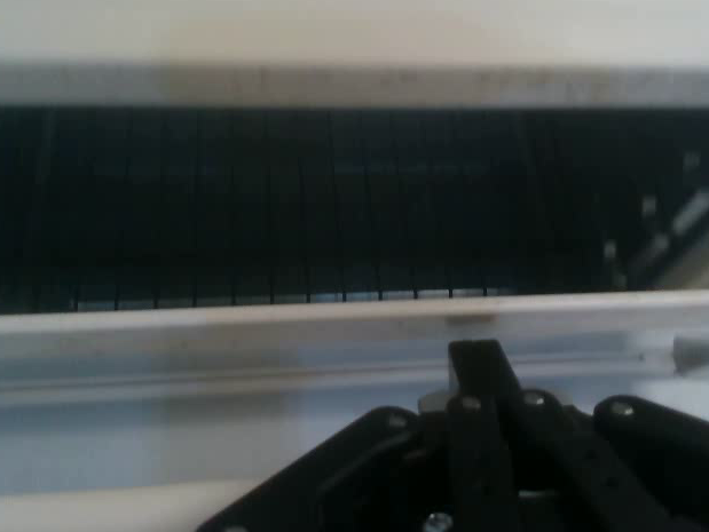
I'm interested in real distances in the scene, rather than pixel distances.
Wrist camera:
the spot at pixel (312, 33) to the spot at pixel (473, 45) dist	4cm.
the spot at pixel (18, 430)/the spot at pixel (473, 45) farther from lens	The spot at pixel (18, 430).
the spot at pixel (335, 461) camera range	12cm.
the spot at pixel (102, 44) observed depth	18cm.
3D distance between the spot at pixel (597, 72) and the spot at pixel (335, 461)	14cm.
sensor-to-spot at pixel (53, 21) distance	17cm.
